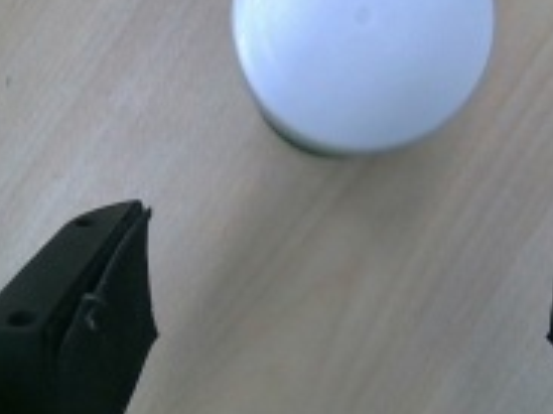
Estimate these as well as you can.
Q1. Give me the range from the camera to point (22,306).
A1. Point (22,306) sits 2.8 inches from the camera.

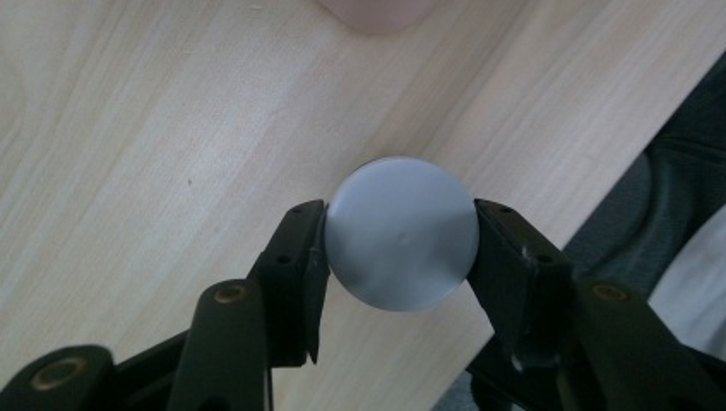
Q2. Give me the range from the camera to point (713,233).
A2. Point (713,233) sits 9.5 inches from the camera.

